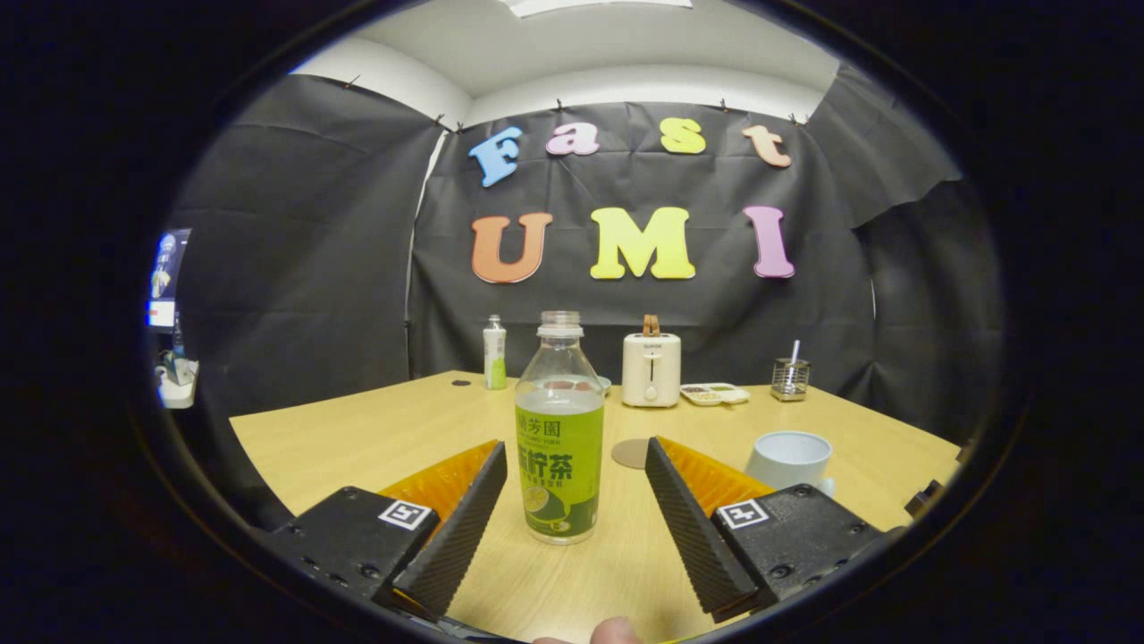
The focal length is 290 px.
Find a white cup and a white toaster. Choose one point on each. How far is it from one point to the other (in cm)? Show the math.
White cup: pixel (780, 466), depth ≈ 14.3 cm
White toaster: pixel (649, 383), depth ≈ 55.7 cm
Gap in the image plane ≈ 1.4 cm
Depth gap = 55.7 − 14.3 = 41.4 cm
Straight-line distance = √(gap in the image plane² + depth gap²) = √(1.4² + 41.4²) = 41.4 cm
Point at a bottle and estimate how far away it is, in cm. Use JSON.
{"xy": [558, 387], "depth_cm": 15.6}
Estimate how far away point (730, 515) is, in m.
0.061
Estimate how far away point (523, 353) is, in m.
0.904
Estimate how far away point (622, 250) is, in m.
0.876
